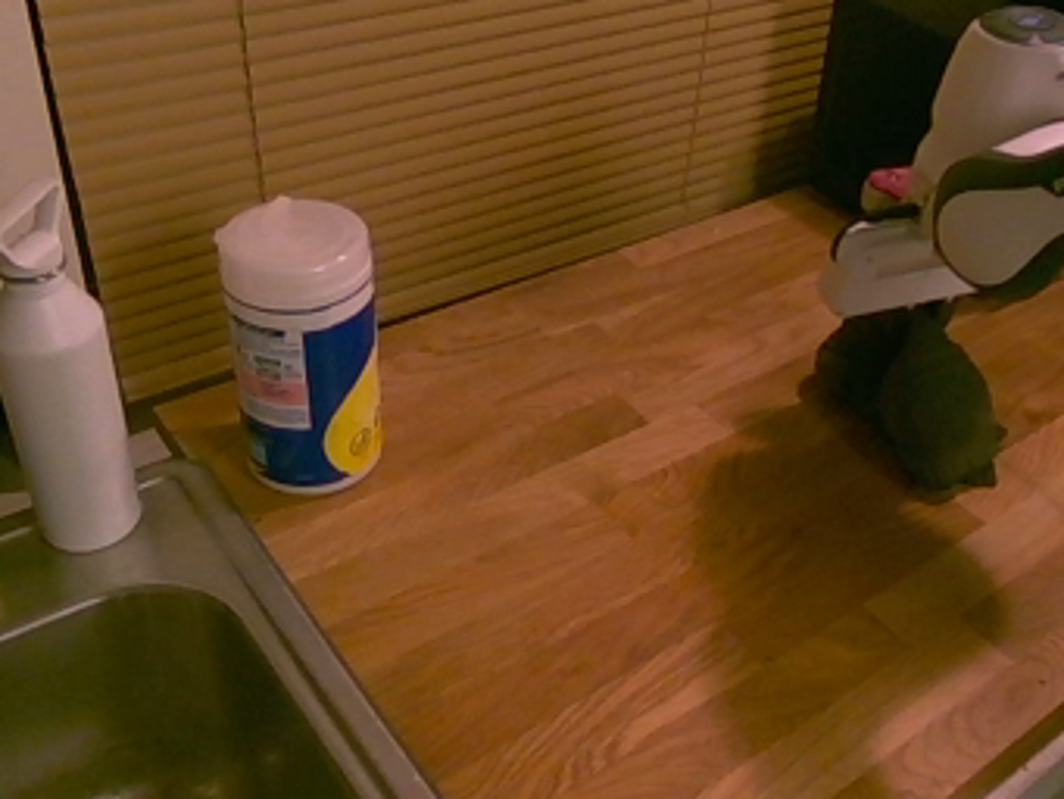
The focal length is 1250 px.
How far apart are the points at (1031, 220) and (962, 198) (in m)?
0.048
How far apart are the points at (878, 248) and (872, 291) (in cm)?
4.5
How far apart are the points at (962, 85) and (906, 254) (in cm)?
14.5
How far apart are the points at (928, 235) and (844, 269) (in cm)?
6.7
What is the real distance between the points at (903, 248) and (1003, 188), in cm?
18.2
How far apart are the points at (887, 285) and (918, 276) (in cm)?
2.7
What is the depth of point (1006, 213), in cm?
76.0
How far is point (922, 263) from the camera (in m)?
0.962
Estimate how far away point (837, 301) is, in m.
0.956
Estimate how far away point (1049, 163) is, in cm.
73.5
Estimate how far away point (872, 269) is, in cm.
94.1
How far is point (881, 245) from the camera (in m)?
0.932
